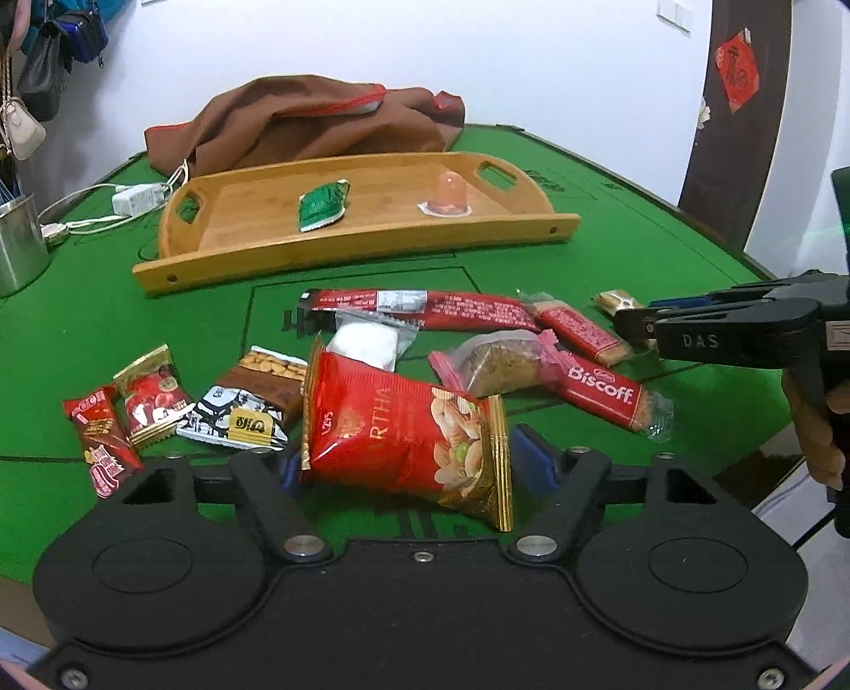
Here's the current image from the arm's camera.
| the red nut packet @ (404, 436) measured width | 4.0 centimetres. |
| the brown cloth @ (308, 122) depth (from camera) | 44.5 centimetres. |
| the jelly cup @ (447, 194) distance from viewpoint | 35.1 centimetres. |
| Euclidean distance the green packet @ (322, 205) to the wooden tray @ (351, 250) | 6.7 centimetres. |
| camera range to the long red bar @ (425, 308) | 23.0 centimetres. |
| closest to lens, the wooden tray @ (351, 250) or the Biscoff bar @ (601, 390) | The Biscoff bar. |
